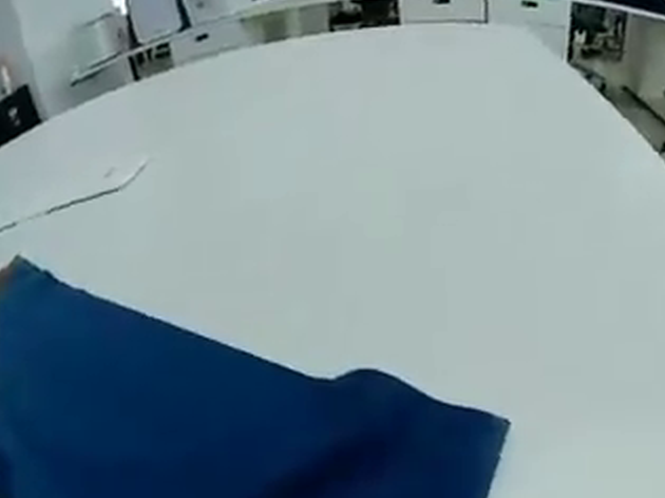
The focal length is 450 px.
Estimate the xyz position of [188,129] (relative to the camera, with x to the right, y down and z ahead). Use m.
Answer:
(-0.173, -0.149, 0.506)

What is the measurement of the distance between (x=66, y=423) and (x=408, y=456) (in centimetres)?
16.7

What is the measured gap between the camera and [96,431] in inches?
6.85

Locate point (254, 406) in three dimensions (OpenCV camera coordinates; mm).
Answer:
(-32, 61, 167)

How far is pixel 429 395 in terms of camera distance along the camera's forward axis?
161 millimetres

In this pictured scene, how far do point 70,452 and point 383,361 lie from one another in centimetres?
15.2

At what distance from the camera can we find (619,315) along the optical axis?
172 mm

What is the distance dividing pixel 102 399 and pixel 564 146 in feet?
1.163

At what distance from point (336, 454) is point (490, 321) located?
0.299ft

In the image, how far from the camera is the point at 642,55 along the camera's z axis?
7.520 ft

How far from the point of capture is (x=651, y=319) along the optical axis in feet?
0.545

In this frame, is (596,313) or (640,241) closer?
(596,313)

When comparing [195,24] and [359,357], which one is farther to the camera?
[195,24]

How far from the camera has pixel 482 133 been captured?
0.347 m

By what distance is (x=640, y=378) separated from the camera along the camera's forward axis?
14.4cm

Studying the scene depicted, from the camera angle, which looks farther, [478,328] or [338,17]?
[338,17]

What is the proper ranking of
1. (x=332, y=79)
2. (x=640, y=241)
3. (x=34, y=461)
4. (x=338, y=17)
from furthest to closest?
(x=338, y=17) → (x=332, y=79) → (x=640, y=241) → (x=34, y=461)

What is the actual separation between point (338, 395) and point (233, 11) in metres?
2.414

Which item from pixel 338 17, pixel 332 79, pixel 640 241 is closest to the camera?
pixel 640 241

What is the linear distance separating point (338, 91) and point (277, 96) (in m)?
0.082

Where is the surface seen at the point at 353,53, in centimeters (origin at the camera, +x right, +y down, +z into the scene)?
(2.2, -31.7, 67.0)

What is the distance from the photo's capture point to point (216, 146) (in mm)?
430

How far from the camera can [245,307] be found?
22.5 cm
